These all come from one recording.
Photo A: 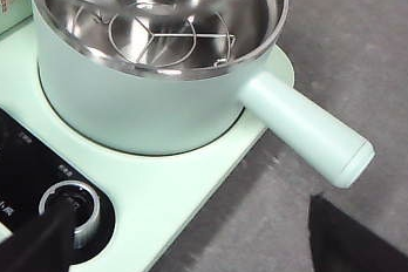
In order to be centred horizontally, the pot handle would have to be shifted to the left.
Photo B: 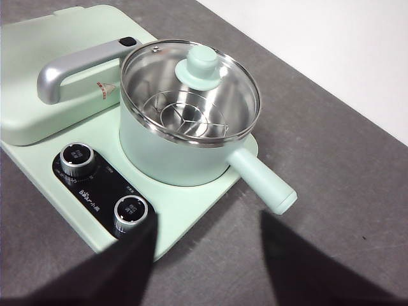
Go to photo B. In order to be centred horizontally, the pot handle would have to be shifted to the right.
